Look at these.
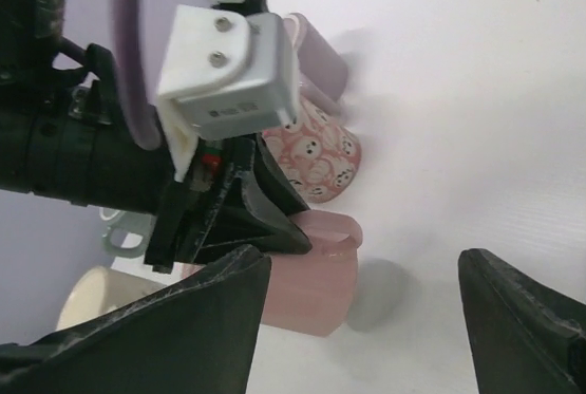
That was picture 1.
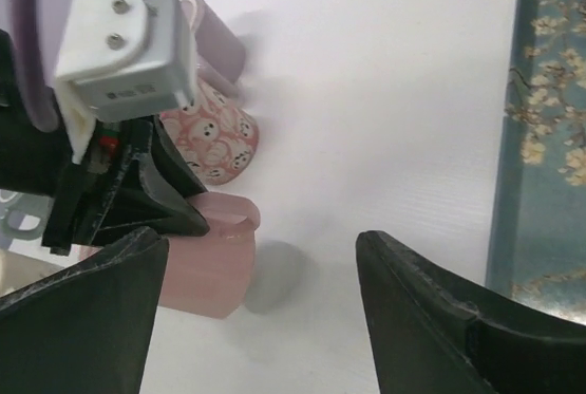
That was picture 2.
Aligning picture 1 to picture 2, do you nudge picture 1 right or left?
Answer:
left
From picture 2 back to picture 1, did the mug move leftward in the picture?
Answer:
no
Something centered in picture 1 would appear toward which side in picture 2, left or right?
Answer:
left
